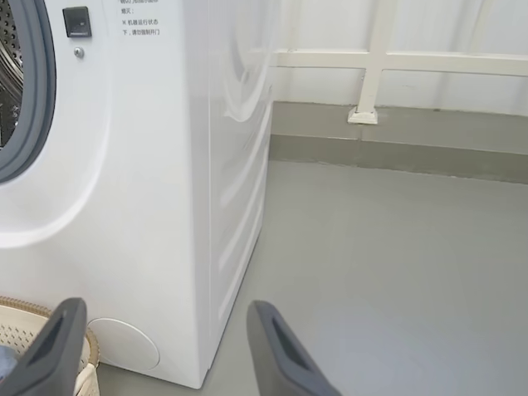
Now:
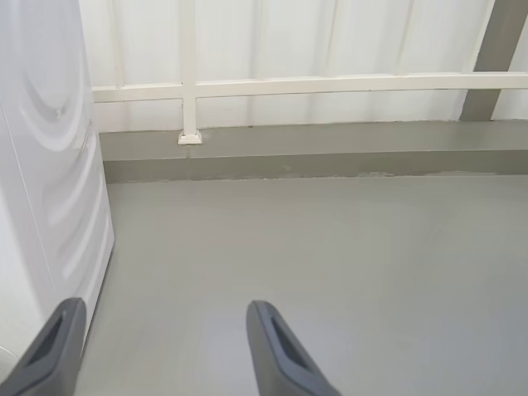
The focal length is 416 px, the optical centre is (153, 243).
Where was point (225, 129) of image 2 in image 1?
[405, 109]
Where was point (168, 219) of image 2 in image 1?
[323, 210]
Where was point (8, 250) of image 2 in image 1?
[181, 233]
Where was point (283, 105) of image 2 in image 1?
[485, 88]
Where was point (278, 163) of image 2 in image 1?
[472, 160]
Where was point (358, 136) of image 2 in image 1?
out of view
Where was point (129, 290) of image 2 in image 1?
[276, 287]
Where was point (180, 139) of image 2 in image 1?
[351, 116]
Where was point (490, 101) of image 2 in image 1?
out of view
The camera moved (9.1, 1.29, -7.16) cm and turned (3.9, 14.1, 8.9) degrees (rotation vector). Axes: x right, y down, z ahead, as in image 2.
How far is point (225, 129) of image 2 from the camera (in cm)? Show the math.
In image 1: (405, 109)
Lens distortion: small
Without the rotation = (405, 109) rotated by (-3.9, -14.1, -8.9) degrees = (260, 126)
Disparity in x = 260 - 225 = 35 px
Pixels from centre = 260 - 153 = 107 px
Depth = (focal length · move right - pixels from centre · move ahead) / disparity = (416 · 9.1 - 107 · (-7.16)) / 35 = (3785.6 - (-766.12)) / 35 = 4551.72 / 35 = 130.0 cm
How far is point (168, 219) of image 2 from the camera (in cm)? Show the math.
In image 1: (323, 210)
Lens distortion: small
Without the rotation = (323, 210) rotated by (-3.9, -14.1, -8.9) degrees = (208, 223)
Disparity in x = 208 - 168 = 40 px
Pixels from centre = 208 - 153 = 55 px
Depth = (focal length · move right - pixels from centre · move ahead) / disparity = (416 · 9.1 - 55 · (-7.16)) / 40 = (3785.6 - (-393.8)) / 40 = 4179.4 / 40 = 104.5 cm
